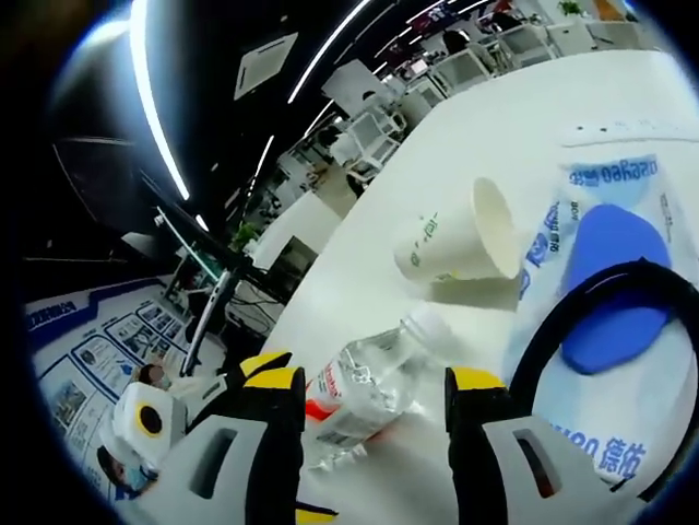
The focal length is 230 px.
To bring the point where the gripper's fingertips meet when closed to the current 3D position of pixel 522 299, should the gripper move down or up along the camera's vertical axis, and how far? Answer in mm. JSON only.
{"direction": "up", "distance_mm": 36}

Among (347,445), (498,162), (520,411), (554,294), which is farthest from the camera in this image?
(498,162)

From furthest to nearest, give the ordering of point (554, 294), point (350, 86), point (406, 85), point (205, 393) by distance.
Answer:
point (350, 86) > point (406, 85) > point (205, 393) > point (554, 294)

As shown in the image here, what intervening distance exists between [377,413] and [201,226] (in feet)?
2.342

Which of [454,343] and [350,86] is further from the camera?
[350,86]

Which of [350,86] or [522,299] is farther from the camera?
[350,86]

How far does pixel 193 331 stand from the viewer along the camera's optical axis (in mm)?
588

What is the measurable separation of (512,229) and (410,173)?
31.3 centimetres

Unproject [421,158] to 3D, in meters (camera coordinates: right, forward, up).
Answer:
(0.098, 0.441, 0.227)

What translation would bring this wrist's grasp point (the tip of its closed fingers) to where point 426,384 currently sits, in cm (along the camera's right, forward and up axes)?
(2.7, 2.3, -3.0)

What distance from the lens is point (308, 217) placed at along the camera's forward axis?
6.153 ft

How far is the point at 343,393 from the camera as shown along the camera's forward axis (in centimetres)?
12.8

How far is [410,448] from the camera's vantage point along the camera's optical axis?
12.2 centimetres

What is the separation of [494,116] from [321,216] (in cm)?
175.6

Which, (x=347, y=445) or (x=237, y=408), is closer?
(x=237, y=408)

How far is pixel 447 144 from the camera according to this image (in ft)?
1.286

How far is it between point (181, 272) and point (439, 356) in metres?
4.590

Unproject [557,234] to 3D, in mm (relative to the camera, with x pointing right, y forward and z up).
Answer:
(127, 122, 22)

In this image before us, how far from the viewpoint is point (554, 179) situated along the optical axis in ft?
0.535

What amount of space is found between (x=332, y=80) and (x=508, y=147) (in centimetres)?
527.1

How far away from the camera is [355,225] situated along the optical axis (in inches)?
17.71

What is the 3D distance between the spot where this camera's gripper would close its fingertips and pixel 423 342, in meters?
0.022

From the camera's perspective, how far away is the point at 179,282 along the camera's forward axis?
120.46 inches

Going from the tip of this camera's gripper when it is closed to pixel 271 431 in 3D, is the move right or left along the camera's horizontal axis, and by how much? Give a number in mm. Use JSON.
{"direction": "left", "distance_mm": 44}

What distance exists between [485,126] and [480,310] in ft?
1.172

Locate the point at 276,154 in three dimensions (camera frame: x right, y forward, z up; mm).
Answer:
(-2247, 4564, 2583)

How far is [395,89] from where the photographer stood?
2447mm
